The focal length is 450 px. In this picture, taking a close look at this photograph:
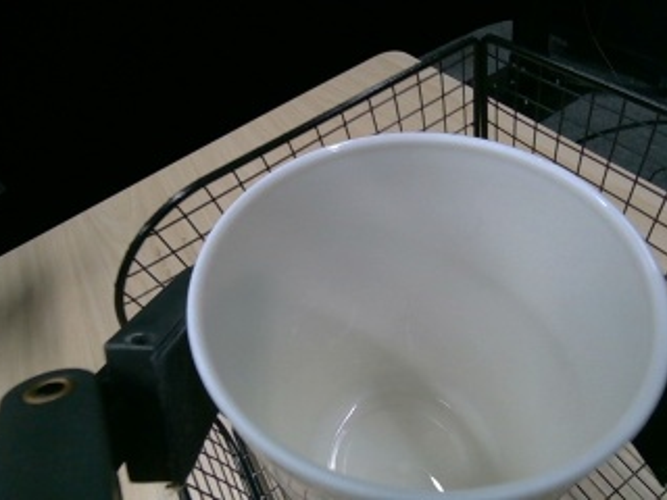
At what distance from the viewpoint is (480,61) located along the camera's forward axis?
205mm

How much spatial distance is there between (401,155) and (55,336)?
0.385 m

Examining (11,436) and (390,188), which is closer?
(11,436)

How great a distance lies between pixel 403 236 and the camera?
0.302 feet

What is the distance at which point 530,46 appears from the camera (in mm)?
1425

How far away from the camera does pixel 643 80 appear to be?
1.418 m

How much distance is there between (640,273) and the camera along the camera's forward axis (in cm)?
6.5

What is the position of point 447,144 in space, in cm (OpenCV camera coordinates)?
(2.0, -1.8, 7.8)

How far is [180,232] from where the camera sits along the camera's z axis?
41.8 centimetres

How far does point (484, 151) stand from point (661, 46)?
5.554 feet

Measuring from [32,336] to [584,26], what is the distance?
1648mm

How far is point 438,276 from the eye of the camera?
0.319 ft

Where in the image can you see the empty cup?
(428, 313)

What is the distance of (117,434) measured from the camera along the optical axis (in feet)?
0.229

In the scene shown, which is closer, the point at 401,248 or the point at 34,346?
the point at 401,248

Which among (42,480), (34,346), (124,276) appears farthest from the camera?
(34,346)

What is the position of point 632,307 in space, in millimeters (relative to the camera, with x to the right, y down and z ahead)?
(46, 9, 67)
